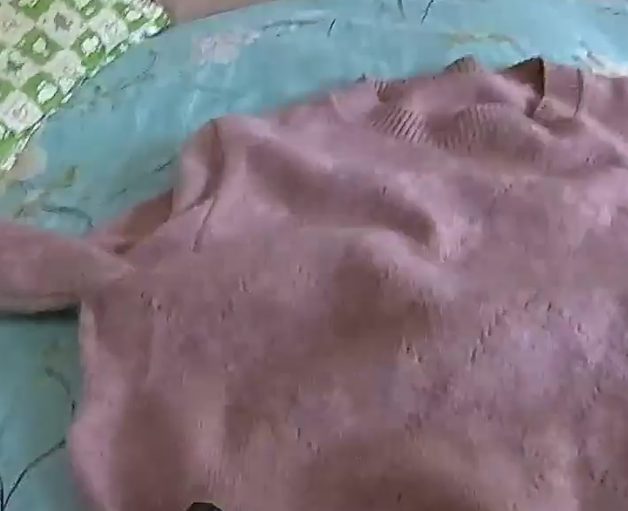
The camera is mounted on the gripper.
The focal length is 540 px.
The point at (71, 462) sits 23.5 centimeters from the camera.
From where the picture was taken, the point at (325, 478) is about 18.9 centimeters away.
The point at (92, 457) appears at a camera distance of 23.2 centimeters.
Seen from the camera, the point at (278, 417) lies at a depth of 21.9 centimeters.
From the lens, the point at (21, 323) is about 35.7 centimeters away.
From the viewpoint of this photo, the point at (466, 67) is 45.5 centimeters away.
